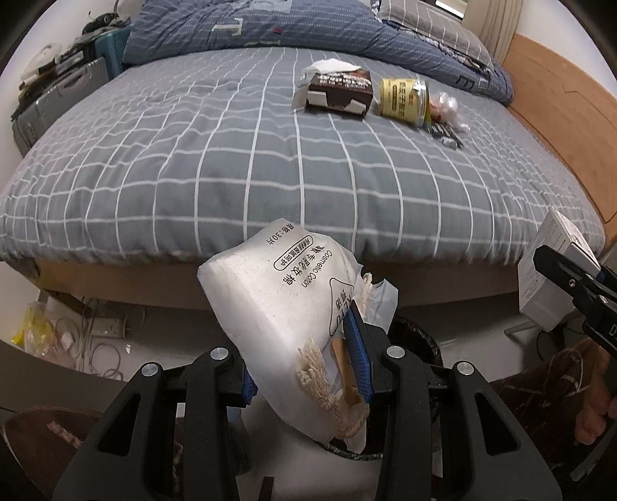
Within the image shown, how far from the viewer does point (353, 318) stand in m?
0.095

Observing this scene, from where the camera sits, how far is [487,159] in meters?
0.306

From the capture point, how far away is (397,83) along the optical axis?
27.0 centimetres

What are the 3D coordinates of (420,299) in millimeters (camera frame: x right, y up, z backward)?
(217, -87, -408)

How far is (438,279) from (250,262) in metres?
0.343

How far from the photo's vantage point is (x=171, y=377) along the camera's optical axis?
6.6cm

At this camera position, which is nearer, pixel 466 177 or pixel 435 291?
pixel 466 177

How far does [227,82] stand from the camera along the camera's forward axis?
347 mm

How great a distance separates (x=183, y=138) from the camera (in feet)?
0.720

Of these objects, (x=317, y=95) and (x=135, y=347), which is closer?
(x=317, y=95)

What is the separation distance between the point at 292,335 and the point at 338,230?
0.145m

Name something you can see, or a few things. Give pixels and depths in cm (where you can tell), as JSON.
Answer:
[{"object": "power strip", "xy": [100, 327]}, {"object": "box", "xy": [547, 286]}, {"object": "black trash bin", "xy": [416, 335], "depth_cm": 40.4}, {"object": "white cosmetic cotton bag", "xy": [277, 308], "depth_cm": 7.7}]

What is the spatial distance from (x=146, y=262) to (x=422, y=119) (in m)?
0.414

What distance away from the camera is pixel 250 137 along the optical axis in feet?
0.728

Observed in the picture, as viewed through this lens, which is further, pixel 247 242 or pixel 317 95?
pixel 317 95

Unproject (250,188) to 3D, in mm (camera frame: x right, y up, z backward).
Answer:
(-48, 57, -199)

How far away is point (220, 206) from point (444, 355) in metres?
0.769

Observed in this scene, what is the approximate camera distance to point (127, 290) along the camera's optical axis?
327 millimetres
